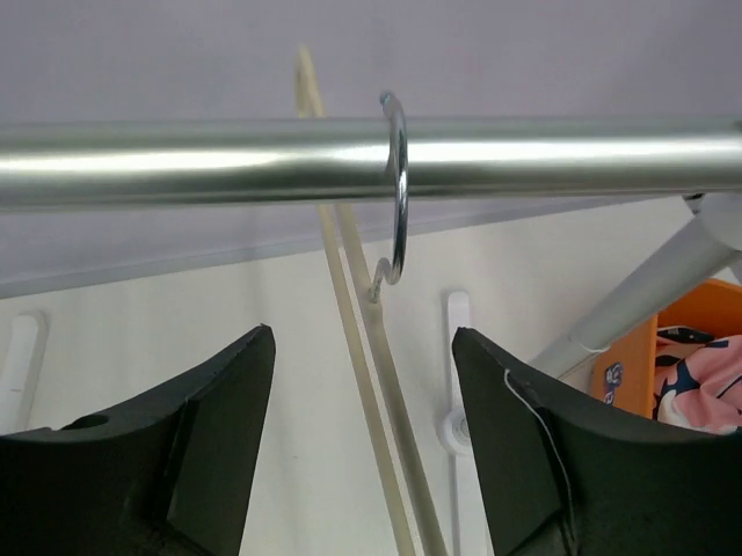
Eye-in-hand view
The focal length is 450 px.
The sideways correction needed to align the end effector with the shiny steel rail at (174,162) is 4.0cm to the left.
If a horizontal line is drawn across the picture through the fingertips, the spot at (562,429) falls below it.
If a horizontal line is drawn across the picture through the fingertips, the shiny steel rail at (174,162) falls above it.
